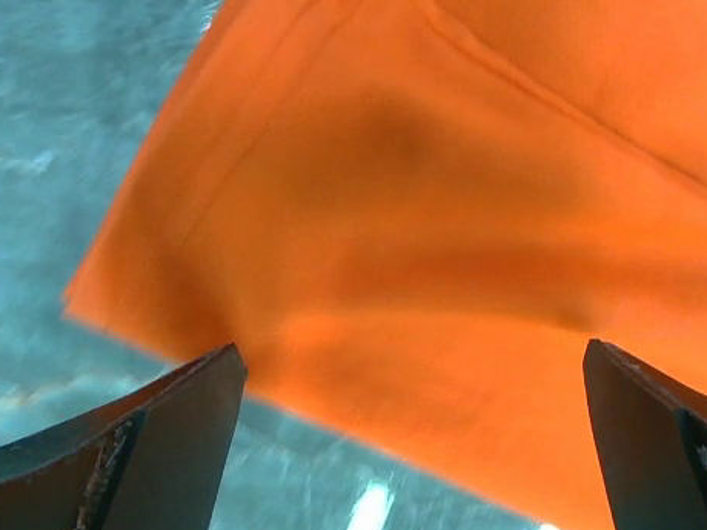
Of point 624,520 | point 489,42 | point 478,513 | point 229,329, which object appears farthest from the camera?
point 478,513

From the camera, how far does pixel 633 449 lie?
4.30 inches

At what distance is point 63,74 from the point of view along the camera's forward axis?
142mm

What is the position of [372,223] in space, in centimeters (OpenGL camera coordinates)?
(0.5, 1.0, -15.1)

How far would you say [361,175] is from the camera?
14.7cm

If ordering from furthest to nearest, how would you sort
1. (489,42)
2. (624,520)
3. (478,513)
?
1. (478,513)
2. (489,42)
3. (624,520)

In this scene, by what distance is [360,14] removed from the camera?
13.5 centimetres

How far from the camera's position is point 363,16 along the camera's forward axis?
5.30 inches

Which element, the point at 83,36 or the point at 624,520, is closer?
the point at 624,520

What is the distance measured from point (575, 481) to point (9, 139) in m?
0.179

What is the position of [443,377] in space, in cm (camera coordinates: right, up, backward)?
(2.5, -3.2, -16.7)

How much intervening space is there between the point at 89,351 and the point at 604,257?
0.455 feet

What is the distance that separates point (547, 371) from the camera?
0.547 ft

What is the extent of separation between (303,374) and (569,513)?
0.099 metres

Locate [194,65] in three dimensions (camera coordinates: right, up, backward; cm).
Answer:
(-3.5, 4.5, -14.0)

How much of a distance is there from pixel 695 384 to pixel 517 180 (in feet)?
0.284

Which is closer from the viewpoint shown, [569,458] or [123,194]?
[123,194]

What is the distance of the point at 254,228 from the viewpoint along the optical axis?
0.498 ft

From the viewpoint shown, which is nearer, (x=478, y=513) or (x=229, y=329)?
(x=229, y=329)

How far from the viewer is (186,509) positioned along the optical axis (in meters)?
0.117

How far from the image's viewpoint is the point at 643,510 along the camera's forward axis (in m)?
0.105

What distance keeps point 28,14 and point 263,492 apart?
0.451 feet

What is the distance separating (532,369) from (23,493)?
130 mm
